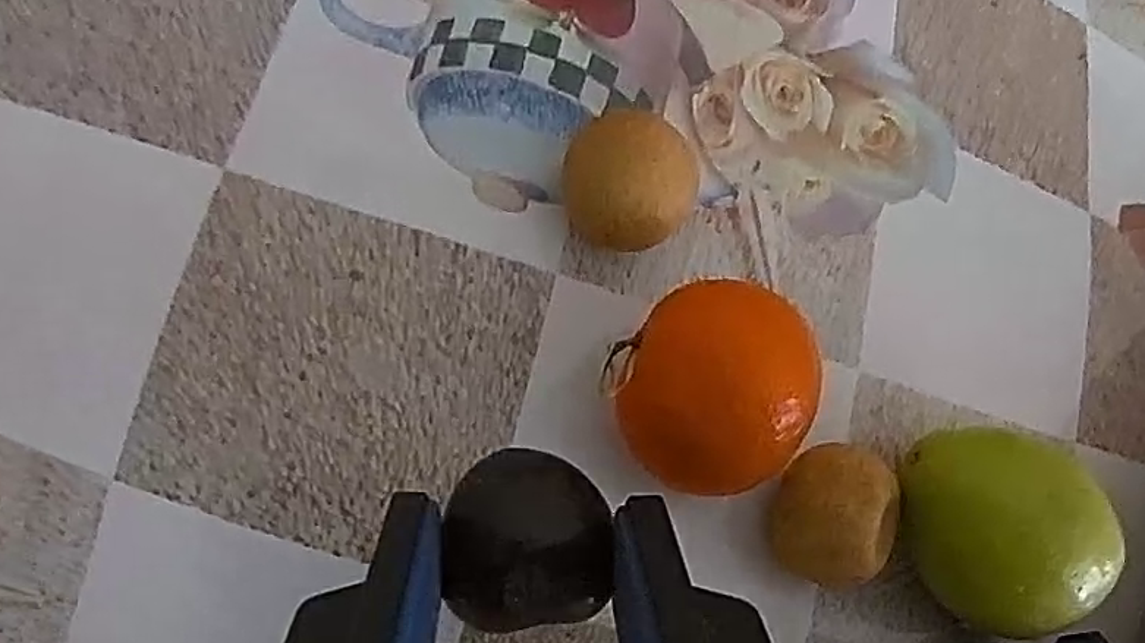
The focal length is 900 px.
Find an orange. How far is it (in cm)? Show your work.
Position in the image: (716, 390)
Edges: (646, 467), (794, 304)
Apparent size = sqrt((794 - 646)^2 + (467 - 304)^2) = 220 px
Physical size ≈ 3.6 cm
Depth = focal length * physical size / apparent size = 900 * 3.6 / 220 = 14.7 cm
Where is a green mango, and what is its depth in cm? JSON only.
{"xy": [1016, 542], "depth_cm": 14.0}
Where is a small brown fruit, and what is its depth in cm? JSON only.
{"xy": [837, 495], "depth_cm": 14.8}
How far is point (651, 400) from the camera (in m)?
0.141
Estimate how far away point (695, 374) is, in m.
0.138
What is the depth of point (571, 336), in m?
0.167
